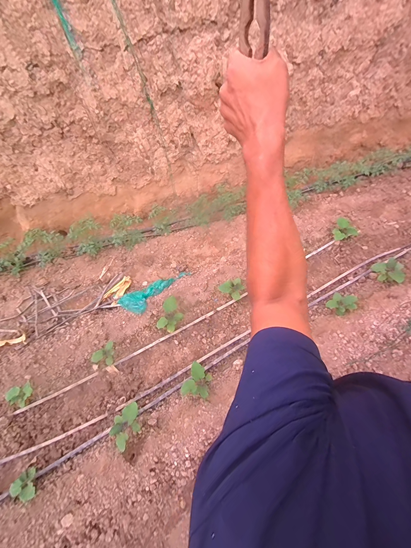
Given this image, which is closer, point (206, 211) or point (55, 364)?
point (55, 364)

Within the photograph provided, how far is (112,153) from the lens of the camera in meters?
2.152

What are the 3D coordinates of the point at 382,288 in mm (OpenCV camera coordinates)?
(1344, 113, 1768)

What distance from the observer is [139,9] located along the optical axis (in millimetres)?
1783

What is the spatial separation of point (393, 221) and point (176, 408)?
254.9cm

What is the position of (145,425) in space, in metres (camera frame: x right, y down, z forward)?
(-0.352, 0.893, 1.370)

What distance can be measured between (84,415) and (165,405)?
533 mm

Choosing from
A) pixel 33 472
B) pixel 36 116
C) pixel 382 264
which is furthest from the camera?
pixel 36 116

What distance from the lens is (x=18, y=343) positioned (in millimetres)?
1739

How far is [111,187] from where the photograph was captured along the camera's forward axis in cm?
225.0

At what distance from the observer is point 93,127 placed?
2.050 metres

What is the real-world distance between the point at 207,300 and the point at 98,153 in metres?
1.676

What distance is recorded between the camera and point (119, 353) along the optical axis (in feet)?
5.535

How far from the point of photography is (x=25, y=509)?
1.171 m

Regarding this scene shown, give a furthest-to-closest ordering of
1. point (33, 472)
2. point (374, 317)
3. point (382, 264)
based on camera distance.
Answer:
point (382, 264)
point (374, 317)
point (33, 472)

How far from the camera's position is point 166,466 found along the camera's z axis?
123.0 centimetres

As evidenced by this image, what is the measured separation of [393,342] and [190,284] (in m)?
1.438

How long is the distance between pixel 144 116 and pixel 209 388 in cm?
224.9

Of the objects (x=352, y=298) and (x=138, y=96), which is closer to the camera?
(x=352, y=298)

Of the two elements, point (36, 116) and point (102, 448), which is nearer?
point (102, 448)

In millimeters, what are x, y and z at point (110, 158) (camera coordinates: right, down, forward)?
(-882, -1073, 2167)

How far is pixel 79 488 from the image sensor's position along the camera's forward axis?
3.943 ft

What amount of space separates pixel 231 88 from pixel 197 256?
189.0cm
